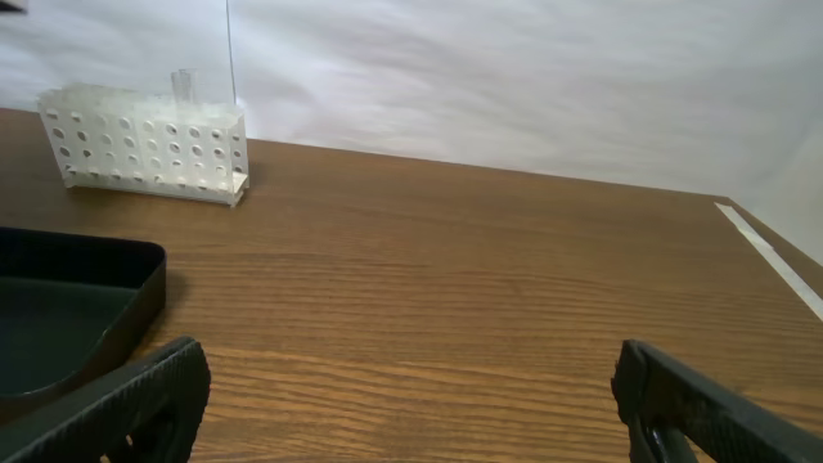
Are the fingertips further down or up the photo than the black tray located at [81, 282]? The fingertips are further down in the photo.
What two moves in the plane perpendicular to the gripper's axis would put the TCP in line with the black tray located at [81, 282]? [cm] Shift 26.1 centimeters left and 11.4 centimeters down.
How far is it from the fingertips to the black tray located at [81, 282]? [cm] My estimate: 34.4 centimeters.
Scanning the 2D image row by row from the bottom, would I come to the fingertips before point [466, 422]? No.
